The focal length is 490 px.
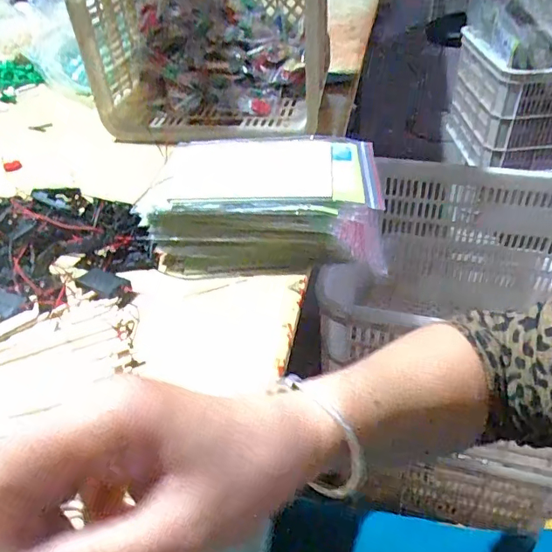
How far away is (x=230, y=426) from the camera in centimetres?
18.8

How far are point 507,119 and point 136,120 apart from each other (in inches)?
40.78

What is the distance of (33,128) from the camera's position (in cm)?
91.8

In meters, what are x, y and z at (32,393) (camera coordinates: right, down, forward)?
(-0.216, 0.105, 0.438)

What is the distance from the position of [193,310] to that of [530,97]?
1.199 m

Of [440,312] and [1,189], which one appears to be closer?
[1,189]

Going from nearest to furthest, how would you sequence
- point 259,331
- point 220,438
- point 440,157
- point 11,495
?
point 11,495
point 220,438
point 259,331
point 440,157

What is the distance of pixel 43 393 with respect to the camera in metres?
0.440

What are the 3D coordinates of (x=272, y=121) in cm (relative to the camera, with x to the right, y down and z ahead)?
(-0.5, -25.7, 82.0)

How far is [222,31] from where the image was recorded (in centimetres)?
88.5

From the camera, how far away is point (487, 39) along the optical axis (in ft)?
4.346

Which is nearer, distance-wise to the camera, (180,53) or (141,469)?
(141,469)

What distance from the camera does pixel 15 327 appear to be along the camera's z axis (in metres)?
0.497

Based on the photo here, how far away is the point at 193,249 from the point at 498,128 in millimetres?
1172

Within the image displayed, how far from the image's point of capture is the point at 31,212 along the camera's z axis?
0.613 m

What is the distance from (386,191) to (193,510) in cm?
88.0

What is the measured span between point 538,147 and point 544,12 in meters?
0.355

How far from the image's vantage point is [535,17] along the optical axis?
131.6 centimetres

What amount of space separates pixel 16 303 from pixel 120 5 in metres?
0.560

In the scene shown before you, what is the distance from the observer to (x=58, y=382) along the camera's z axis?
0.446 m

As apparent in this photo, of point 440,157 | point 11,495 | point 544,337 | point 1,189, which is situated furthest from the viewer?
point 440,157

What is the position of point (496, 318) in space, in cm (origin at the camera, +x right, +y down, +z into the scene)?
(15.4, 3.0, 34.4)

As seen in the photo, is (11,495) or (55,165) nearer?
(11,495)
